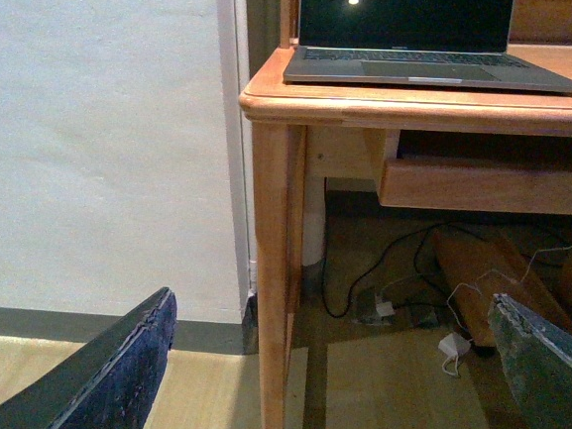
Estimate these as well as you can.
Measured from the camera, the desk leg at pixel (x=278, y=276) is 49 centimetres away.
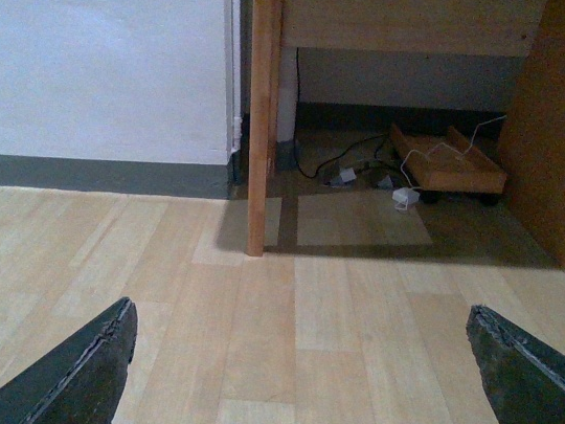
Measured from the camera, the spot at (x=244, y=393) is 66 centimetres away.
